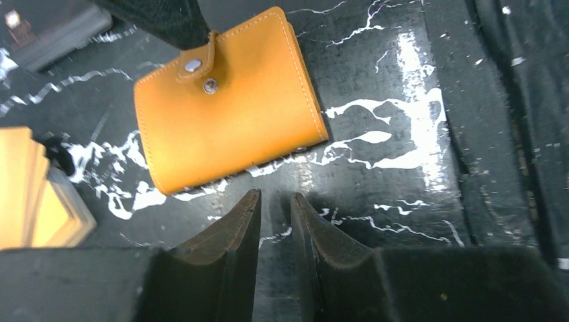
Is the orange card holder at 228,109 to your left, gripper-wise? Return a boolean.
=> true
How far does the TCP still need to travel forward to reach the level of the orange card holder at 228,109?
=> 4.2 centimetres
